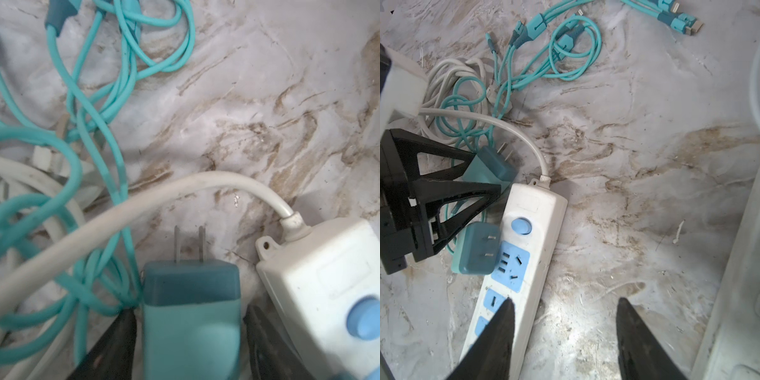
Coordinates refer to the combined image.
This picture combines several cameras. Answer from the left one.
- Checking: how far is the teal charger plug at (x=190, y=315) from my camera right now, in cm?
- It's 7.9 centimetres away.
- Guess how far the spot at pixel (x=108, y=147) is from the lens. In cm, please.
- 12.0 centimetres from the camera.
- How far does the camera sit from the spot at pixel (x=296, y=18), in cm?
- Approximately 15.2 centimetres.
